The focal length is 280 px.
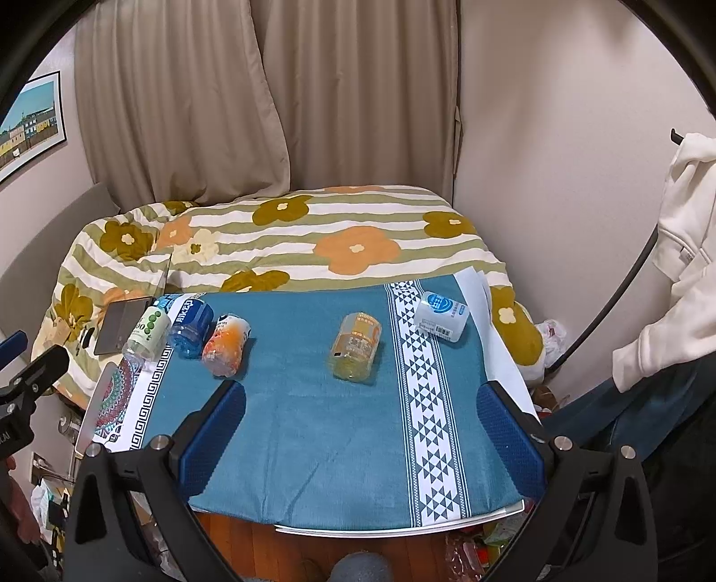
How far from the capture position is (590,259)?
0.562 metres

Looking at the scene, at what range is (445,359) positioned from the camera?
399 mm

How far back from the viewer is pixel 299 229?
1.026m

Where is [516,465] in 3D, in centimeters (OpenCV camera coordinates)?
(5.4, 5.5, 7.1)

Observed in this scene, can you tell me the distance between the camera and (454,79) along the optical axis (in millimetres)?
988

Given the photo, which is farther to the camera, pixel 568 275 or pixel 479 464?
pixel 568 275

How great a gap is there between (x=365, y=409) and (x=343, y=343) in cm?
9.3

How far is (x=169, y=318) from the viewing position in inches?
16.98

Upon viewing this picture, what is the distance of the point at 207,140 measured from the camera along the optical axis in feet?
3.595

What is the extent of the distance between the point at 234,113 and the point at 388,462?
4.874ft

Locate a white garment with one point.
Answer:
(680, 251)

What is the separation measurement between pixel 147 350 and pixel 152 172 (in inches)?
55.32

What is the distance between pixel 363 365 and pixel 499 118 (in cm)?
112.8

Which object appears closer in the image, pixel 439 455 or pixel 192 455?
pixel 192 455

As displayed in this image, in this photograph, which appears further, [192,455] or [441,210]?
[441,210]

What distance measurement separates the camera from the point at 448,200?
4.658ft

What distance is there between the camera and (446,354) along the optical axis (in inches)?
15.93

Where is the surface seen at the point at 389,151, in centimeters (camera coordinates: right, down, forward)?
(16.7, -84.0, 132.9)
